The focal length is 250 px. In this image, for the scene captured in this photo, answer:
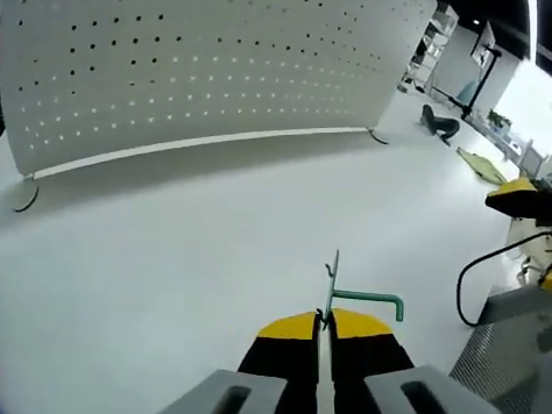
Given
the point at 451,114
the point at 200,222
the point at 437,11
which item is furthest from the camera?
the point at 437,11

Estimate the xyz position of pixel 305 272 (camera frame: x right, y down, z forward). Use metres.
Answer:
(0.028, 0.065, 0.236)

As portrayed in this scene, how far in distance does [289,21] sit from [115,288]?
0.358 metres

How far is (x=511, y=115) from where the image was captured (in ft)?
9.722

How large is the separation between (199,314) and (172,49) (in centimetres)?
27.1

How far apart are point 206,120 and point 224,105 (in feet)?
0.105

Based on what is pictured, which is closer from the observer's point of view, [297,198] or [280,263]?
[280,263]

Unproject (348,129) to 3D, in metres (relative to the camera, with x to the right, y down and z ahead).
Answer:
(0.159, -0.173, 0.512)

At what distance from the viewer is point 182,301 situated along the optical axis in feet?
0.612

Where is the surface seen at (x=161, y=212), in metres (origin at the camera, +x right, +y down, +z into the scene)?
(-0.124, 0.006, 0.244)

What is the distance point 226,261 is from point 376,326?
16.7 cm

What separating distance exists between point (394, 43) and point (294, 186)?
1.159 ft

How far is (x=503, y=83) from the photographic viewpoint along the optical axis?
2.891 meters

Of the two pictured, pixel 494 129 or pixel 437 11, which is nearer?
pixel 494 129

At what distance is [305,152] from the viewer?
39.5cm

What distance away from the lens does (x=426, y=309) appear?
0.225 metres

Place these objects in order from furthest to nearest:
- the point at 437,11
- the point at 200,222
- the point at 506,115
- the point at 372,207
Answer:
1. the point at 506,115
2. the point at 437,11
3. the point at 372,207
4. the point at 200,222

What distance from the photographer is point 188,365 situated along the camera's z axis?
150 millimetres

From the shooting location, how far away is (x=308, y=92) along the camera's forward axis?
14.64 inches

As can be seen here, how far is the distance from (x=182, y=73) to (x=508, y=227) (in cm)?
75.4

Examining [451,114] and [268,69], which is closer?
[268,69]

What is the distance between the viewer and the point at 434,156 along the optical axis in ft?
1.886

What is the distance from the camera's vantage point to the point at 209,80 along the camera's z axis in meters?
0.277
